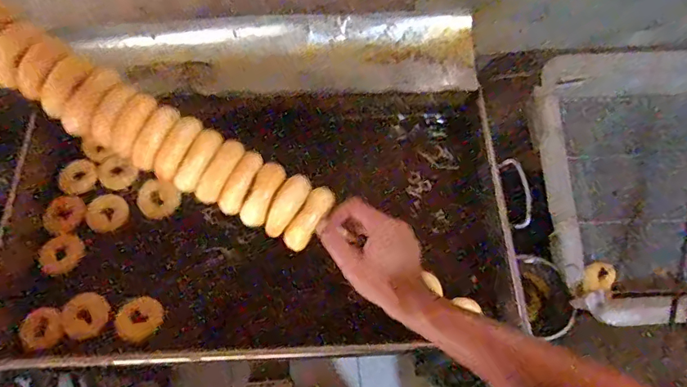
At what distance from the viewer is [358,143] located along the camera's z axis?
0.958 meters

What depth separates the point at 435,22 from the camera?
35.84 inches

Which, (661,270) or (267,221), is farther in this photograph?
(661,270)

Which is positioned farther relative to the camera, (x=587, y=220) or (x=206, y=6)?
(x=587, y=220)

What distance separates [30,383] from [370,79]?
4.018 ft

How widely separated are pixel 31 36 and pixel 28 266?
1.675ft

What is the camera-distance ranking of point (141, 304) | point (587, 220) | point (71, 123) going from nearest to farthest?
point (71, 123)
point (141, 304)
point (587, 220)

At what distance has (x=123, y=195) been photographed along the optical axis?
895 mm

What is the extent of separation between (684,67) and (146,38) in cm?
100.5

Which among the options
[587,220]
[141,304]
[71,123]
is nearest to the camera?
[71,123]

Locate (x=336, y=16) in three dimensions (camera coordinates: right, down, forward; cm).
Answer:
(-1.3, -33.2, 87.6)

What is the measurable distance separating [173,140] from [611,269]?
2.556 feet

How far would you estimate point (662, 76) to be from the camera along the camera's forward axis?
3.007 feet

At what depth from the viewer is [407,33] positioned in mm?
906

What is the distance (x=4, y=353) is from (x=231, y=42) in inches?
25.32

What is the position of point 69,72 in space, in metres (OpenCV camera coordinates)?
(-0.273, -0.121, 0.461)

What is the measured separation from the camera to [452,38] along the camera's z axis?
90.9 centimetres

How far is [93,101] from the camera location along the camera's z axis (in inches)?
18.69

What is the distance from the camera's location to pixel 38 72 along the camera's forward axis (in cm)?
45.8

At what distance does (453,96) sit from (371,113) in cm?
16.3

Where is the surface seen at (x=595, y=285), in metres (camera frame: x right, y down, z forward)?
(0.461, 0.167, 0.870)

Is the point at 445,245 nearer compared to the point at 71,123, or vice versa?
the point at 71,123

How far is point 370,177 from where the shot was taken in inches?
37.88
